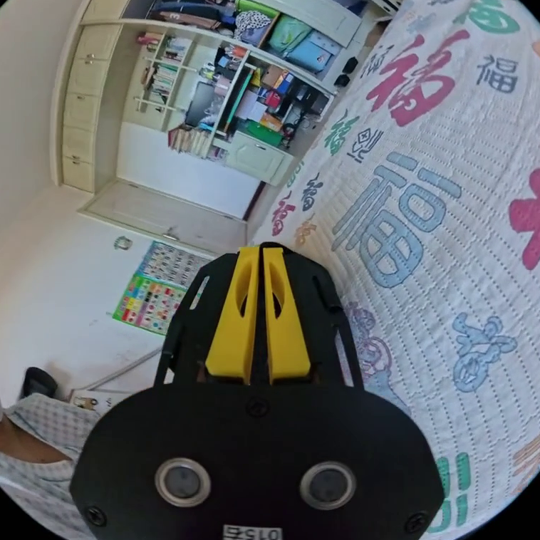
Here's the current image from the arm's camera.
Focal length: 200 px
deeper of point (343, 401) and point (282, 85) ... point (282, 85)
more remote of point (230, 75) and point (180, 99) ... point (180, 99)
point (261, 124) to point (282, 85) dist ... 60 cm
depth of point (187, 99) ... 178 cm
